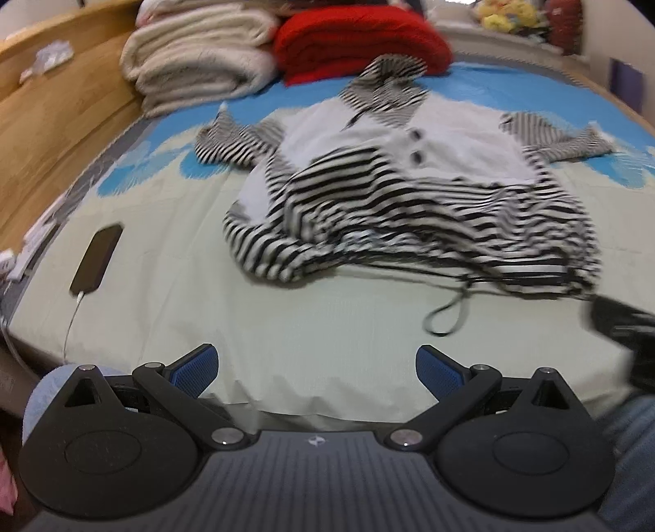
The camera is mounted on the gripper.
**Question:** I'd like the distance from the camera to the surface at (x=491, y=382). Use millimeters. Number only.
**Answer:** 80

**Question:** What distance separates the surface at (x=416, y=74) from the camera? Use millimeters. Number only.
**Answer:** 689

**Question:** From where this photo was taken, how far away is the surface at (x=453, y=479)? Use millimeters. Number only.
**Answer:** 44

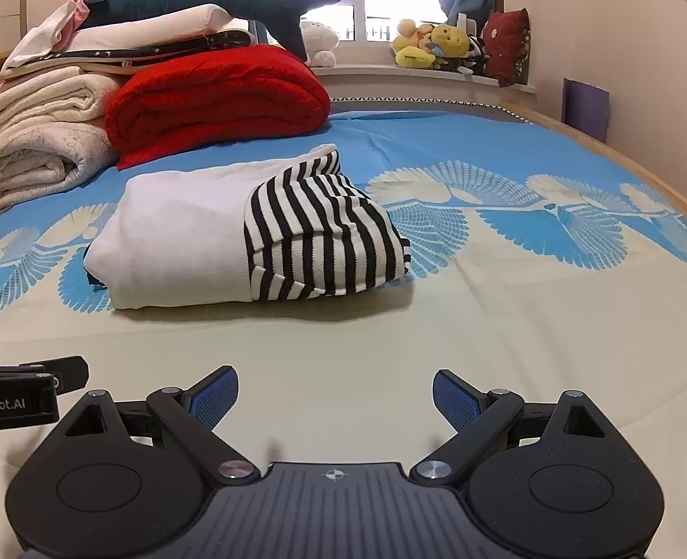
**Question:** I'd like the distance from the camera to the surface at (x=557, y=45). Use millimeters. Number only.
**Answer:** 935

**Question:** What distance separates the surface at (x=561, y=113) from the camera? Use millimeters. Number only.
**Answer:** 1061

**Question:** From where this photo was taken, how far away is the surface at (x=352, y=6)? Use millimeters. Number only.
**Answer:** 1595

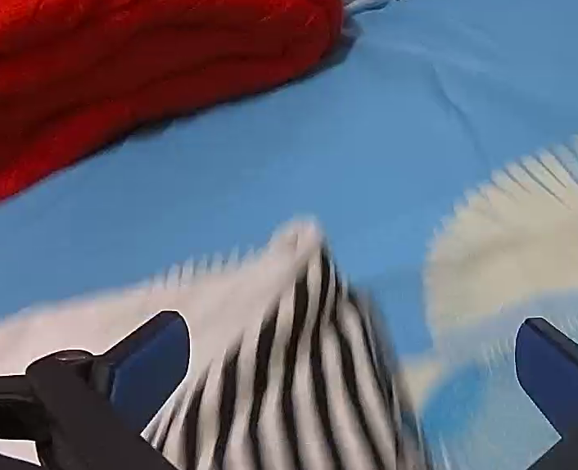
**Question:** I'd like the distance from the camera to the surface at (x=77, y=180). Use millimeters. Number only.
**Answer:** 733

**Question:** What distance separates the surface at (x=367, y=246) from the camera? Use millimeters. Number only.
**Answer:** 439

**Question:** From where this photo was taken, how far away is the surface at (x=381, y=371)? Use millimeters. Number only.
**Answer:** 335

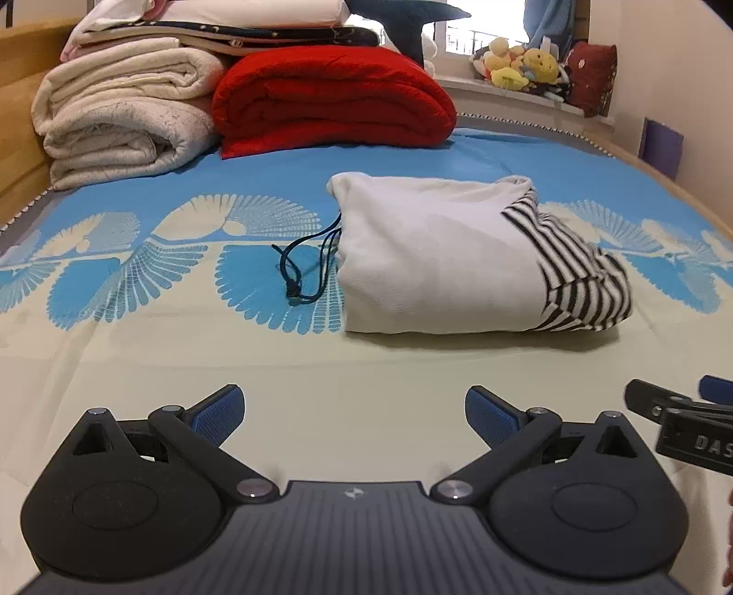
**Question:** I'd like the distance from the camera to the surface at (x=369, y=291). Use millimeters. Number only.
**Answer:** 263

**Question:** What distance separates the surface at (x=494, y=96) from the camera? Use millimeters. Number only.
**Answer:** 1086

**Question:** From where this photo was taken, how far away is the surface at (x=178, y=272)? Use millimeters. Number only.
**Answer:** 374

